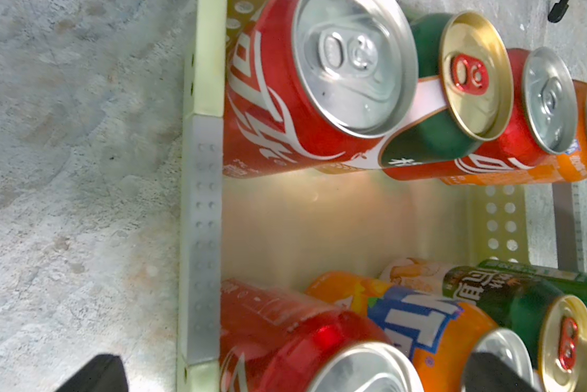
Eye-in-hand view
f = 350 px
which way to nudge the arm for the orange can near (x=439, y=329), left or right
Right.
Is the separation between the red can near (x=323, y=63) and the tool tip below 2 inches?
No.
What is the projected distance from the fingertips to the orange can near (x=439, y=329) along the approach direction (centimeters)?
Around 4.0 centimeters.
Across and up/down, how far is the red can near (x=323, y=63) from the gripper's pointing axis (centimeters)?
Right by 0.9 centimeters, then up by 6.5 centimeters.
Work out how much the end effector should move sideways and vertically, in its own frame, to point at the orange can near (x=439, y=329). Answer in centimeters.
Right by 6.0 centimeters, then down by 3.3 centimeters.
